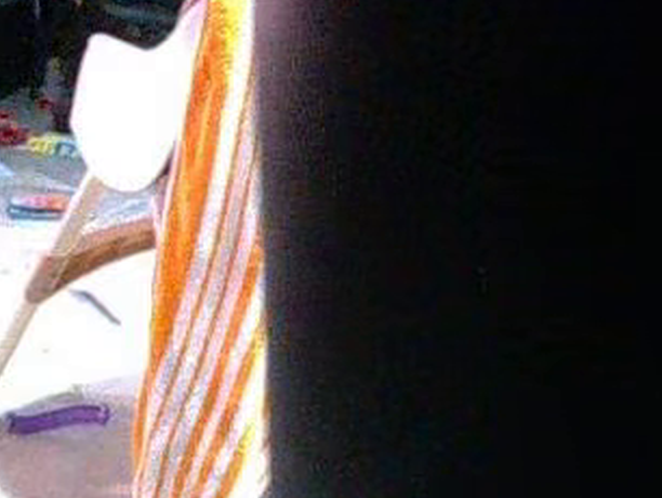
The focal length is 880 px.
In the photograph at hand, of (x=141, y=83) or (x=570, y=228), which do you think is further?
(x=141, y=83)

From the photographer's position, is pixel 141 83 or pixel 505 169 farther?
pixel 141 83

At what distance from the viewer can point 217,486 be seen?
3.208ft

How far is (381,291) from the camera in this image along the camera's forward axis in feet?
0.212

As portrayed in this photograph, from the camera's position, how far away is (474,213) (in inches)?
2.38

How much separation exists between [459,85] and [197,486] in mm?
983

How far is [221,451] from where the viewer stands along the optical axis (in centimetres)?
97.3

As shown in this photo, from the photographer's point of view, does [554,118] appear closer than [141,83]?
Yes

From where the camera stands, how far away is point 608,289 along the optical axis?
0.197 feet

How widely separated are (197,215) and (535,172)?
0.907 m

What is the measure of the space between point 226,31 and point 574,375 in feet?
2.862

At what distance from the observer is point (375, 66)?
0.207 feet

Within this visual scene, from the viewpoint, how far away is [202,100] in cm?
92.8

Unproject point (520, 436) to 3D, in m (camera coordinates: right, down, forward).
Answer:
(0.014, 0.014, 0.063)

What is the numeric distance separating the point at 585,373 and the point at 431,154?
1.9 centimetres

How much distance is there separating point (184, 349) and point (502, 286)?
945 millimetres

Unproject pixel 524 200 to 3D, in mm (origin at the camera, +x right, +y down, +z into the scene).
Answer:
(13, -3, 60)

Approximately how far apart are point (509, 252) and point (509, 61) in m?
0.013

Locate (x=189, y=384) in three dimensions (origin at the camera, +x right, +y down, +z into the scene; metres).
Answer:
(-0.160, 0.153, 0.985)

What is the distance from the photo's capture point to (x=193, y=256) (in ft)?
3.157

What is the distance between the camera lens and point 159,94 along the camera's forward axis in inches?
38.78
